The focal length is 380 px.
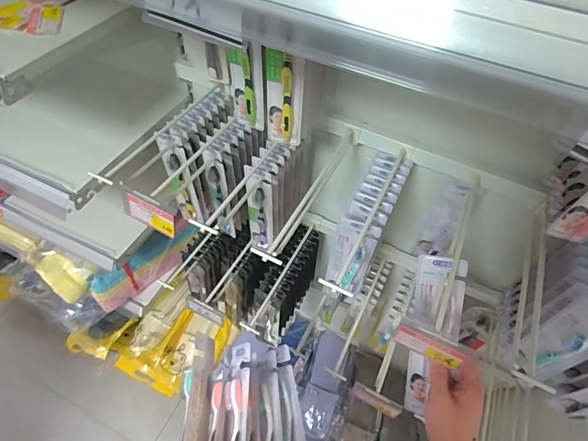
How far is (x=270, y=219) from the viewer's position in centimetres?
63.1

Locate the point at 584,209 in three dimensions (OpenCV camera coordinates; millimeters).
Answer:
(302, -12, 397)

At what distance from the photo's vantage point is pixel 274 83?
17.39 inches

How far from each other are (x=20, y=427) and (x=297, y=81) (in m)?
1.593

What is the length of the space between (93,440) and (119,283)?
757 mm

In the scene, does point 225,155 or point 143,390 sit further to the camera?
point 143,390

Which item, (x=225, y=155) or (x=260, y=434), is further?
(x=225, y=155)

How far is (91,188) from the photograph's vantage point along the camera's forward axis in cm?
61.6

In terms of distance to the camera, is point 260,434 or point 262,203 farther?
point 262,203

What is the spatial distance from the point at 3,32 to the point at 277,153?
379 mm

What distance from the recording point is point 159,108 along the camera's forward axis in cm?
75.2

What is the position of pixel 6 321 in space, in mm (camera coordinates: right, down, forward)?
(-1194, 422, 1570)

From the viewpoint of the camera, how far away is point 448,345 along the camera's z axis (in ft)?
1.256

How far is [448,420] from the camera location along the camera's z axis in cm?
43.1

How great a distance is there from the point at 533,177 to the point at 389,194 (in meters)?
0.196

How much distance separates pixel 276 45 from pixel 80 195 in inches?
15.94

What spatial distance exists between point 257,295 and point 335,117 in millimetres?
377

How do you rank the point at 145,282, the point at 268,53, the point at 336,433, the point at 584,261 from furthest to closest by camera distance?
the point at 336,433
the point at 145,282
the point at 584,261
the point at 268,53

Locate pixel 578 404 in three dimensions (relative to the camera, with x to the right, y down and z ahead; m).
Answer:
(0.410, 0.265, 0.549)

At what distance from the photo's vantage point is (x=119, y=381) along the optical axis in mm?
1288

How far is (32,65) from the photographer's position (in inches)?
17.77

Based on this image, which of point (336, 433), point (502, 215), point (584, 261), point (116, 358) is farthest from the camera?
point (116, 358)

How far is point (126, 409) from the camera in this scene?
4.246ft
